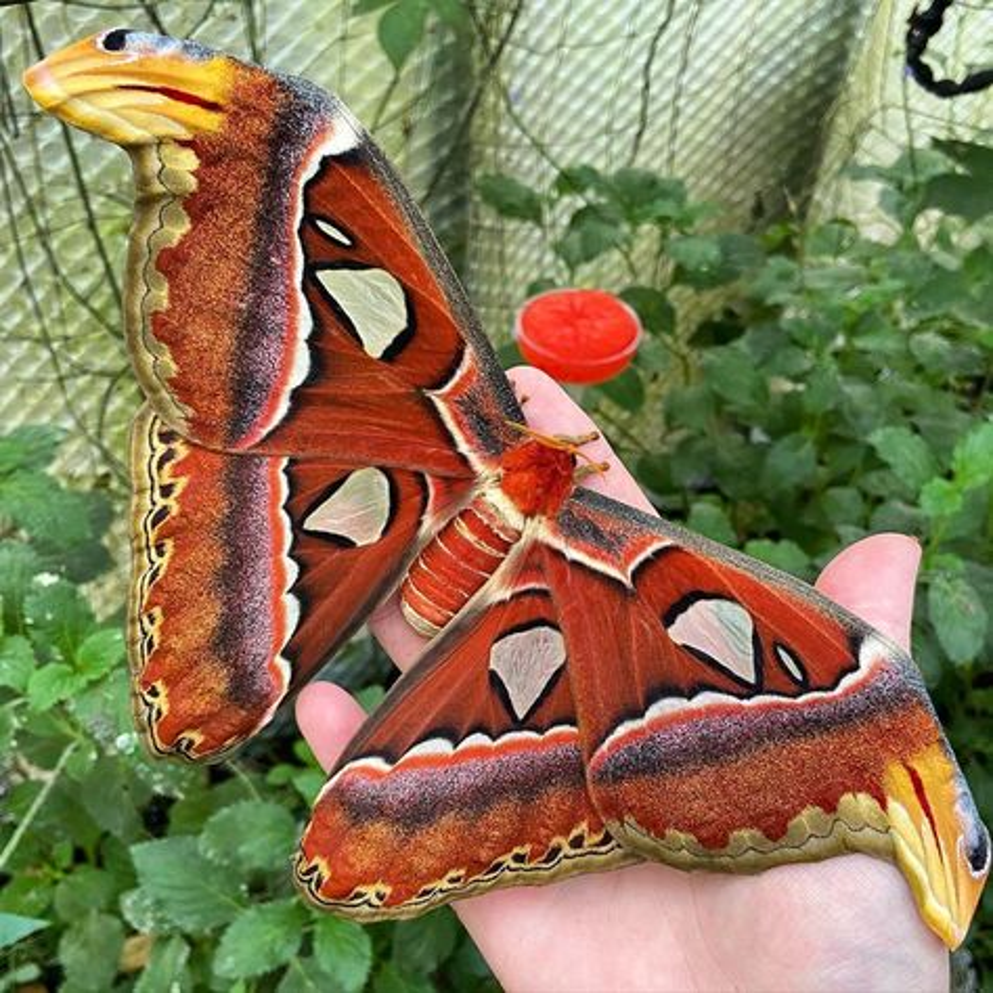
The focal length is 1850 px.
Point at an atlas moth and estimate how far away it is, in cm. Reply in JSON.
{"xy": [470, 533], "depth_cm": 35.7}
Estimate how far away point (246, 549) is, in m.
0.349
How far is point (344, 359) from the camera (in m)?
0.349
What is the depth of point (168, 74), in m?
0.313
